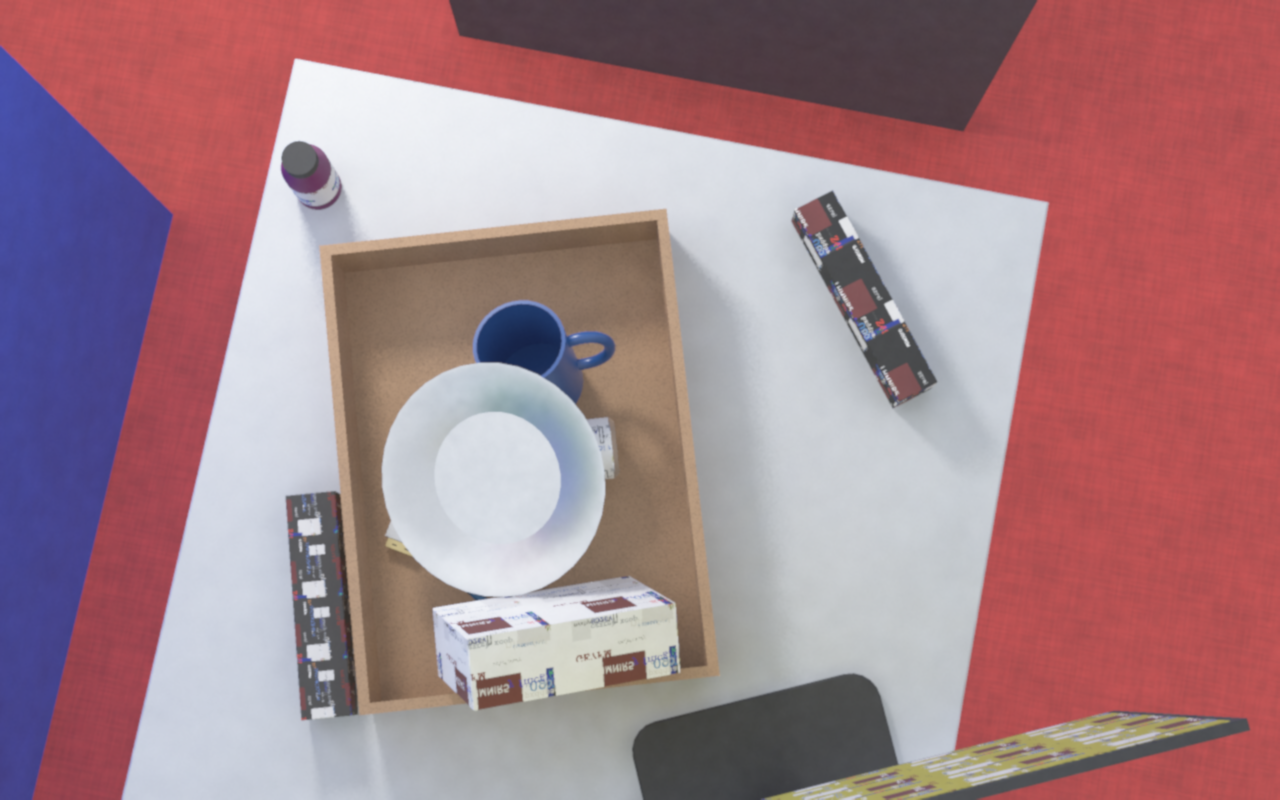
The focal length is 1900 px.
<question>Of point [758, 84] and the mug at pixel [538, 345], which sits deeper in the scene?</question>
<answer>point [758, 84]</answer>
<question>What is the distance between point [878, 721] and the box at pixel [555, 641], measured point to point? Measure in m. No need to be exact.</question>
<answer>0.3 m</answer>
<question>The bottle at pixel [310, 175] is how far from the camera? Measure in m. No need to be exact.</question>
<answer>1.6 m</answer>
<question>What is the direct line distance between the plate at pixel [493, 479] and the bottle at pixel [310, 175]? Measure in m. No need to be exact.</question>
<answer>0.3 m</answer>
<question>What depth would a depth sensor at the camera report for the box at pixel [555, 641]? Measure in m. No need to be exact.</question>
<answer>1.5 m</answer>
